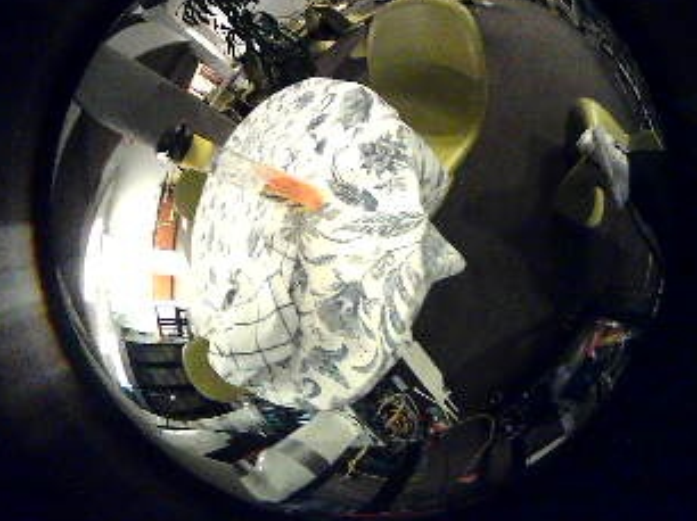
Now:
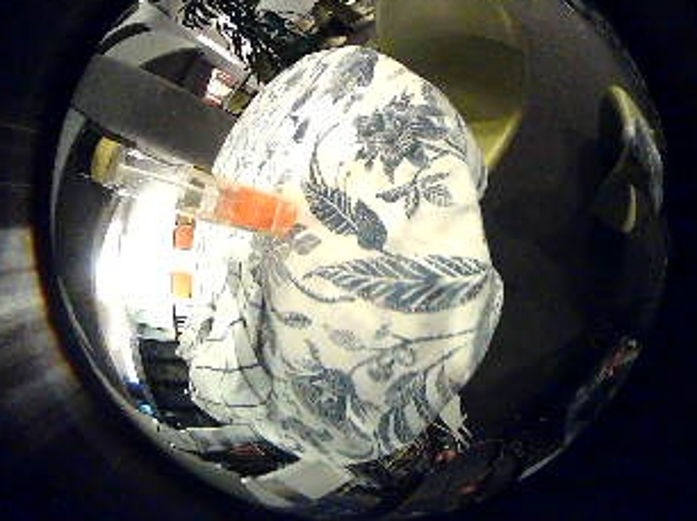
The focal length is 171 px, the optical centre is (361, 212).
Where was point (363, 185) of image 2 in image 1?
[365, 182]
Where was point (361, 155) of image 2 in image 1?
[363, 166]
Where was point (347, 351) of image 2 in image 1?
[359, 266]
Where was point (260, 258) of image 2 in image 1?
[293, 228]
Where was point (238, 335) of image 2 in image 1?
[275, 284]
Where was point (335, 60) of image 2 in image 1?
[341, 92]
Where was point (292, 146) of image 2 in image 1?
[314, 156]
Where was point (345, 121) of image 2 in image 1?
[352, 145]
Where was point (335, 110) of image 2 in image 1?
[346, 136]
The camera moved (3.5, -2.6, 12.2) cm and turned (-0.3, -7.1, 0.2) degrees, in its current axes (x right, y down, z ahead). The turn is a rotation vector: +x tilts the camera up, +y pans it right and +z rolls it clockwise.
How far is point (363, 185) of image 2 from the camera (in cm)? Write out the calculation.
In image 1: (365, 182)
Lens distortion: small
With the camera's turn undone = (365, 182) rotated by (0.3, 7.1, -0.2) degrees = (386, 181)
Disparity in x = 386 - 363 = 23 px
Pixels from centre = 386 - 361 = 25 px
Depth = (focal length * move right - pixels from centre * move ahead) / disparity = (171 * 3.5 - 25 * 12.2) / 23 = (598.5 - 305) / 23 = 293.5 / 23 = 12.8 cm
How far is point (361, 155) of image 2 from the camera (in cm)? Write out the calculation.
In image 1: (363, 166)
Lens distortion: small
With the camera's turn undone = (363, 166) rotated by (0.3, 7.1, -0.2) degrees = (384, 165)
Disparity in x = 384 - 361 = 23 px
Pixels from centre = 384 - 361 = 23 px
Depth = (focal length * move right - pixels from centre * move ahead) / disparity = (171 * 3.5 - 23 * 12.2) / 23 = (598.5 - 280.6) / 23 = 317.9 / 23 = 13.8 cm
